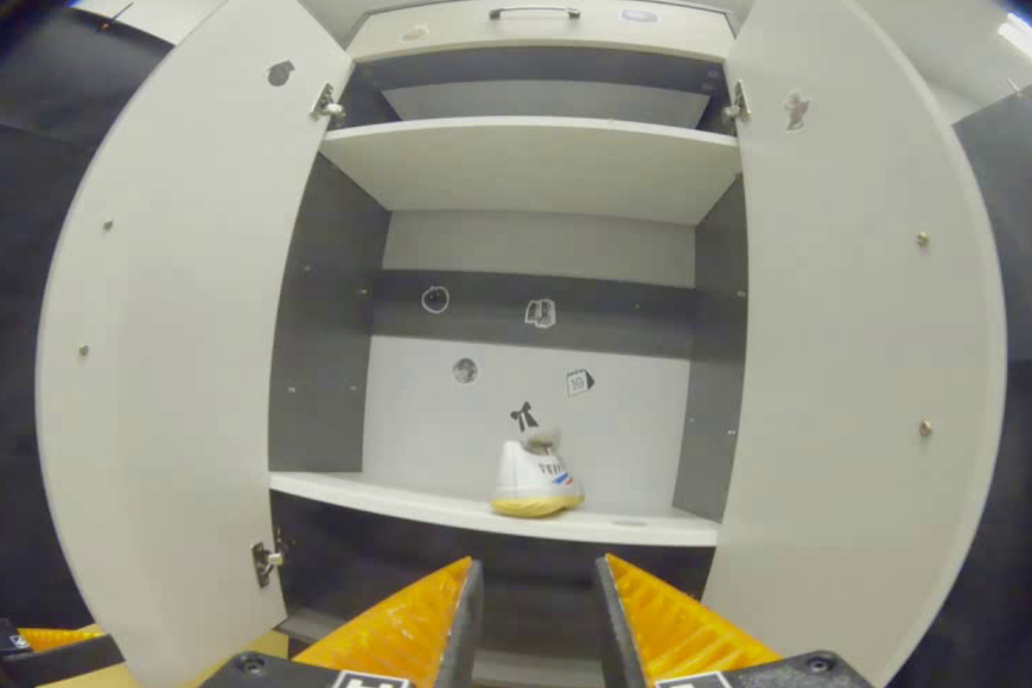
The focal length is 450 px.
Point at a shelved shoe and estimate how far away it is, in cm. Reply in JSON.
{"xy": [536, 477], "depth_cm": 39.3}
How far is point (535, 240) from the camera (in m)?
0.643
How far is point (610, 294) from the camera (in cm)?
63.0
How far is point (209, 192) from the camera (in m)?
0.263
